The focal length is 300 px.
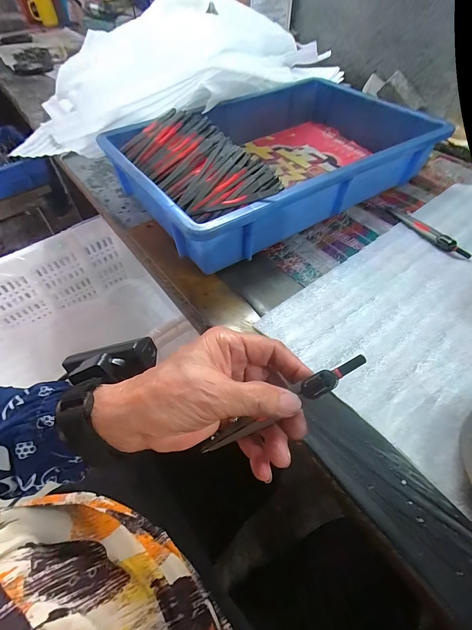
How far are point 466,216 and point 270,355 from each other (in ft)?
1.295

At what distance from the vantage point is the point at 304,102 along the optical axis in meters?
0.520

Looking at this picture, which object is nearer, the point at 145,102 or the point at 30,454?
the point at 30,454

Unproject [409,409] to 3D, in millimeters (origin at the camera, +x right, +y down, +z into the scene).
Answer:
(149, 81, 254)

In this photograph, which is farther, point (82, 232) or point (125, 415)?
point (82, 232)

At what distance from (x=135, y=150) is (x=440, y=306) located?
1.428ft

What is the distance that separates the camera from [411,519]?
202mm

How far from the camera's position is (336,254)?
0.372 meters

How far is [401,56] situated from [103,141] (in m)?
0.580

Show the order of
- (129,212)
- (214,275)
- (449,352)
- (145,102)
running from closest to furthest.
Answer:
(449,352) → (214,275) → (145,102) → (129,212)

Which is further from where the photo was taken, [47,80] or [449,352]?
[47,80]

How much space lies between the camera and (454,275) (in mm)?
341

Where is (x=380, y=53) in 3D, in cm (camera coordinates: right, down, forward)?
(28.6, -51.6, 58.3)

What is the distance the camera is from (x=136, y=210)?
442 mm

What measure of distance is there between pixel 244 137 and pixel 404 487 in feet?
1.829

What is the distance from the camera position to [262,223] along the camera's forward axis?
316 millimetres

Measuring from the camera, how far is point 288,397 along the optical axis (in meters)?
0.189

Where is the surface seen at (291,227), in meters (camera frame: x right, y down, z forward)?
(0.069, -0.109, 0.369)

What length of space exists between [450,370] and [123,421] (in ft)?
0.919

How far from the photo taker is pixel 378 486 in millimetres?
214

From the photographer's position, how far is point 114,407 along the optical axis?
7.08 inches

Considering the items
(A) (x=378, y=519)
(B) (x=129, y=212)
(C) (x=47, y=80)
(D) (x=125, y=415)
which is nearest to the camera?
(D) (x=125, y=415)

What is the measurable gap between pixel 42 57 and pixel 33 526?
130.7 centimetres
